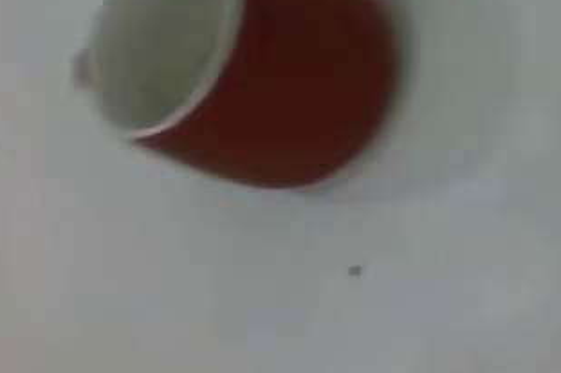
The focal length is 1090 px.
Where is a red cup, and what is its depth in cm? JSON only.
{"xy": [240, 56], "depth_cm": 35.2}
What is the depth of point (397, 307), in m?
0.392
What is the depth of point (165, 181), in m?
0.489
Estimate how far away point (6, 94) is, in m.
0.586
